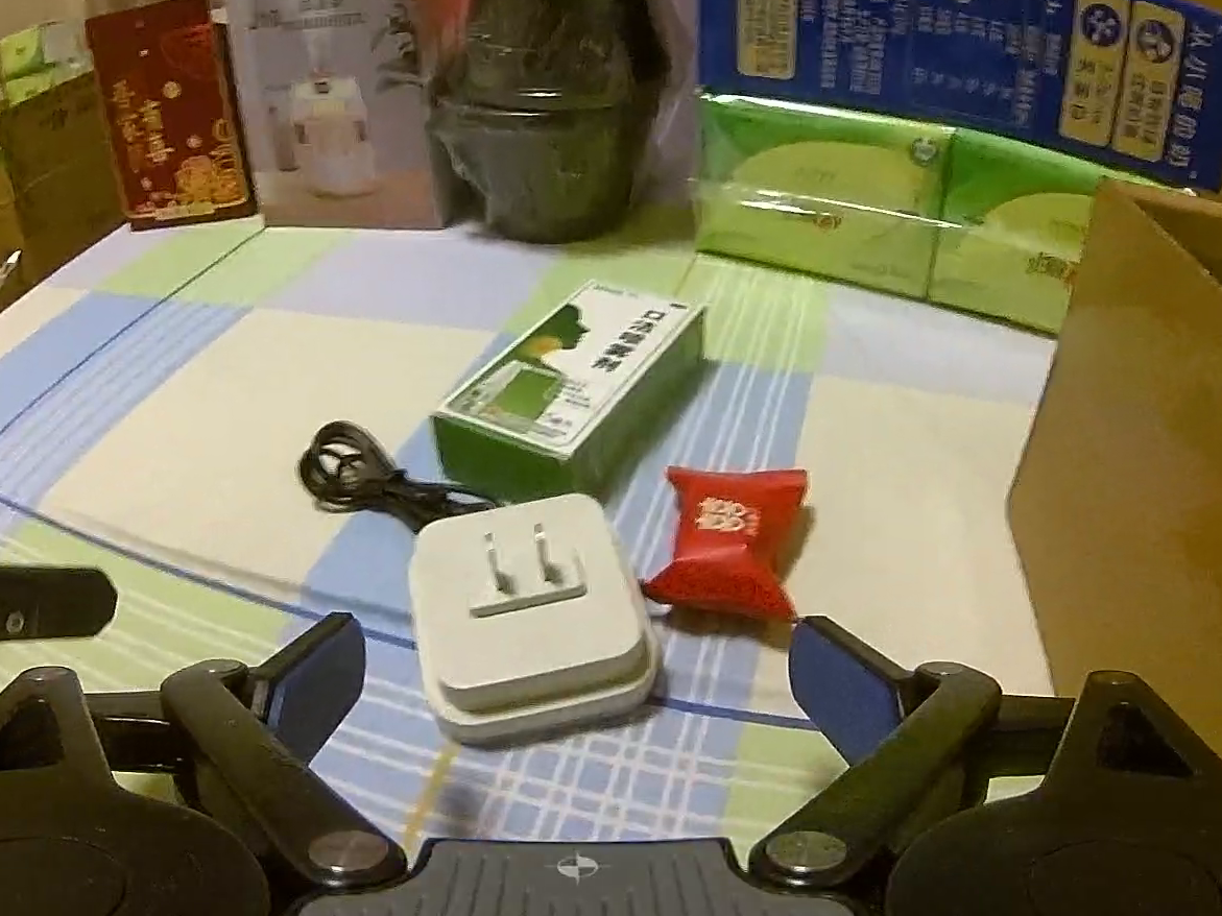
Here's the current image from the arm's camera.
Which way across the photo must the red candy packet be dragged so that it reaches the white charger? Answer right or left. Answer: left
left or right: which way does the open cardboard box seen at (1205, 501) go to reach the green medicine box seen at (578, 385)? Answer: left
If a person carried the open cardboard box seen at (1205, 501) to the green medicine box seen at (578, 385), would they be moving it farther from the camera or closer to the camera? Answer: farther
